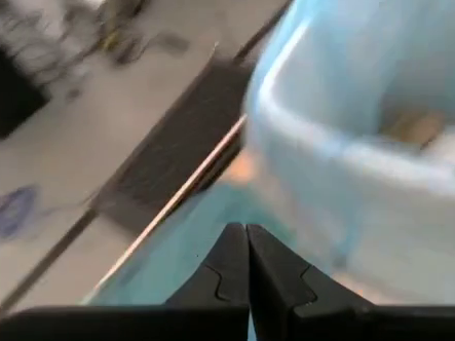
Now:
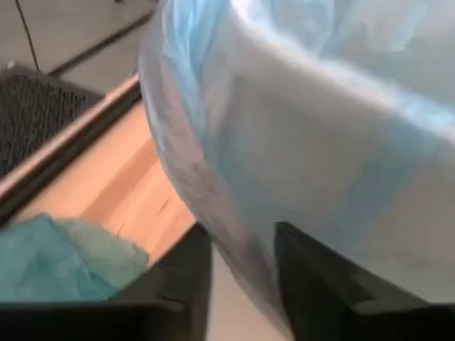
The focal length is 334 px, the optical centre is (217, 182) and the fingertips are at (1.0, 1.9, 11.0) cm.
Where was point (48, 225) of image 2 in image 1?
[231, 191]
